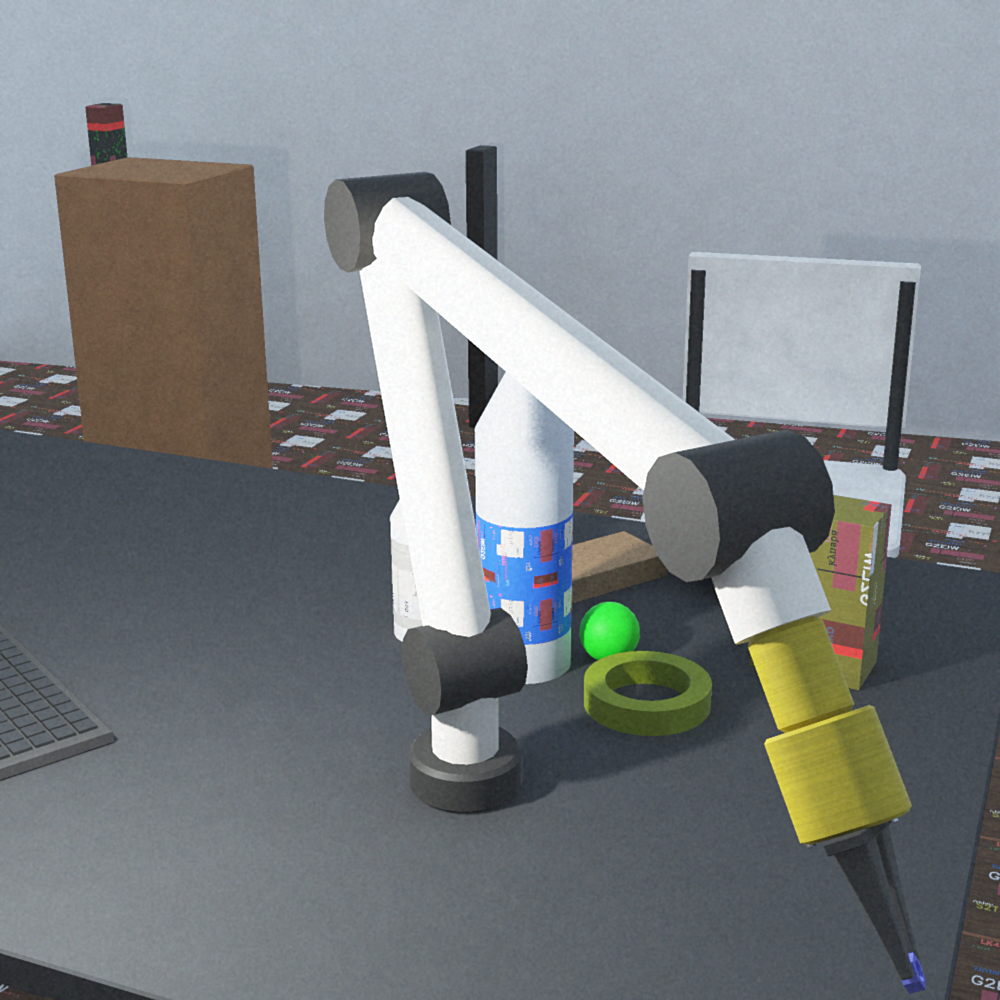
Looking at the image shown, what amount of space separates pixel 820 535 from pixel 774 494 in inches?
1.71

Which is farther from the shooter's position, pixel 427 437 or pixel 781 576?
pixel 427 437

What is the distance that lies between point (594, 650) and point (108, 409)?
239.5cm

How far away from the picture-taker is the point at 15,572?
1603 millimetres

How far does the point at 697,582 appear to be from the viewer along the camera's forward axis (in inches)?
61.82

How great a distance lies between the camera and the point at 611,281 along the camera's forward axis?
452.2cm

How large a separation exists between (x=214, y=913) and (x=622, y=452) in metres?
0.466

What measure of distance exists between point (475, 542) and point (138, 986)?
1.313 feet

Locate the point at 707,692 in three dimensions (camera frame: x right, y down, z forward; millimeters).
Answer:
(181, 168, 1295)

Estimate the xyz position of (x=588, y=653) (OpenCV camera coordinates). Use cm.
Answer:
(8.5, 14.7, 141.8)

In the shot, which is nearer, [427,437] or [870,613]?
[427,437]

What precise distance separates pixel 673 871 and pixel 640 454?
40.1 cm

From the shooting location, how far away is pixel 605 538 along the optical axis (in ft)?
5.295

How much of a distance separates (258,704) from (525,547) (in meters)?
0.278

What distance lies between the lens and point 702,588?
5.105 ft

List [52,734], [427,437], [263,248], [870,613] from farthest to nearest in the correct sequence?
1. [263,248]
2. [870,613]
3. [52,734]
4. [427,437]

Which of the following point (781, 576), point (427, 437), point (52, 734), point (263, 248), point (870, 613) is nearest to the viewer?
point (781, 576)

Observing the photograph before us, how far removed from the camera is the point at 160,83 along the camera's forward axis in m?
4.703

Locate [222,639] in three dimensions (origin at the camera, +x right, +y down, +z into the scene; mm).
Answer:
(-272, 137, 1449)

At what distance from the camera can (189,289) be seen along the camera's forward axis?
3.315 metres

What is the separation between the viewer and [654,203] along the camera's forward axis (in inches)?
173.32

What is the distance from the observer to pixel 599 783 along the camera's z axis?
120.2 centimetres

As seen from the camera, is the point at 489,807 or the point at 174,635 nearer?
the point at 489,807
